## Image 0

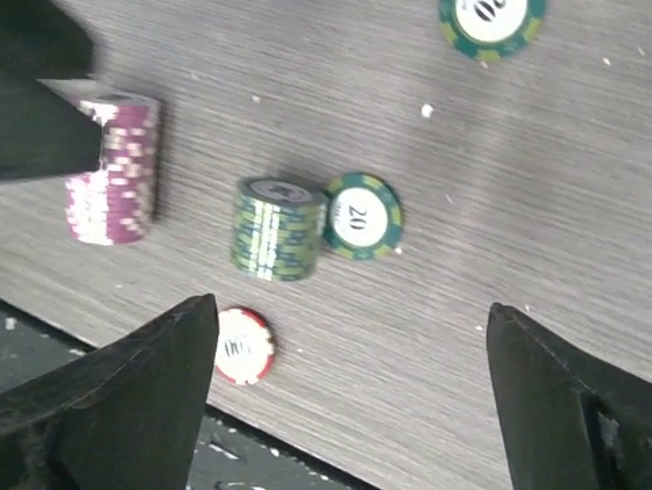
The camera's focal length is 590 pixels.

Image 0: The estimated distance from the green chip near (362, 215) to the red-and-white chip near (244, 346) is 103 mm.
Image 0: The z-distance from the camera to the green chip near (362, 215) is 262 mm.
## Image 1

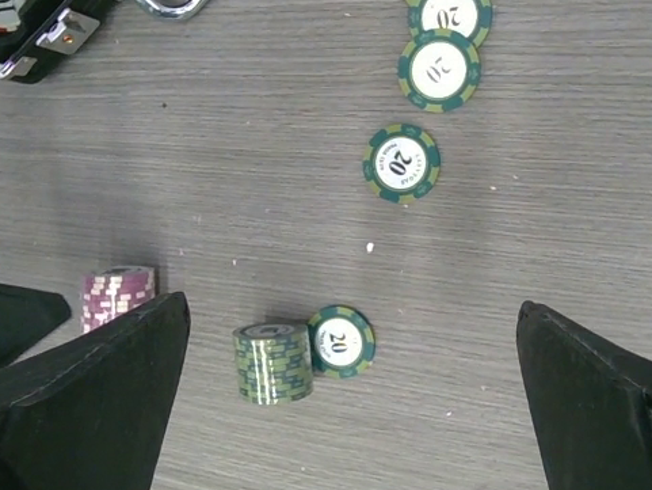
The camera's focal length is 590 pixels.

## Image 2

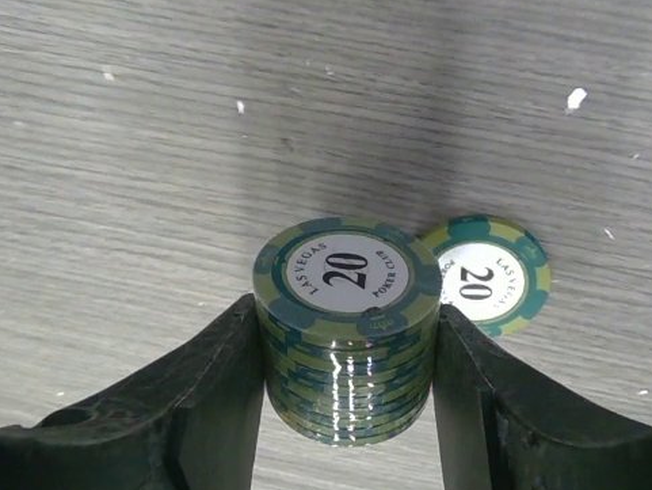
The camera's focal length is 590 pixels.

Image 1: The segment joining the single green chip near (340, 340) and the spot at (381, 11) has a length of 172 mm.
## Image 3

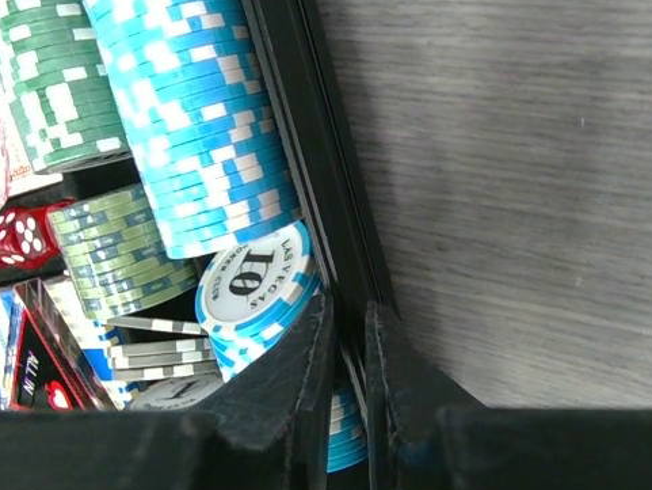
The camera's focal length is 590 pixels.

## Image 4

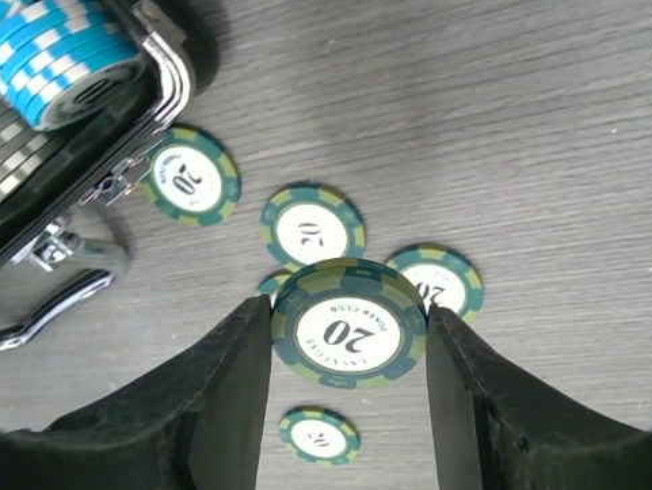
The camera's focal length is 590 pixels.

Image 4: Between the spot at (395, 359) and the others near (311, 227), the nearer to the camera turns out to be the spot at (395, 359).
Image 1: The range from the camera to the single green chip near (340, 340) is 319 mm.
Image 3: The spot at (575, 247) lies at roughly 146 mm from the camera.
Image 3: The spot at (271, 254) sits 155 mm from the camera.
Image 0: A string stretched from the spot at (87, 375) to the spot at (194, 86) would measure 213 mm.
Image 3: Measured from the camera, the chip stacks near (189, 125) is 140 mm away.
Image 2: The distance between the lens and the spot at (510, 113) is 136 mm.
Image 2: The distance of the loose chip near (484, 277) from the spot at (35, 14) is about 132 mm.
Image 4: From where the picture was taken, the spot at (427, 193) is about 199 mm away.
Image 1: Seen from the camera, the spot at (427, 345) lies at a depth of 306 mm.
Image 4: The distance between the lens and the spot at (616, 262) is 194 mm.
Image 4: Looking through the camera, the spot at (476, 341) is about 112 mm away.
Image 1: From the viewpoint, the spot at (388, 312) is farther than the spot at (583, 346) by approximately 206 mm.
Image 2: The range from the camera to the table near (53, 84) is 156 mm.
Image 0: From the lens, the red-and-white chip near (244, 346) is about 313 mm away.
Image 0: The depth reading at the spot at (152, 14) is 284 mm.
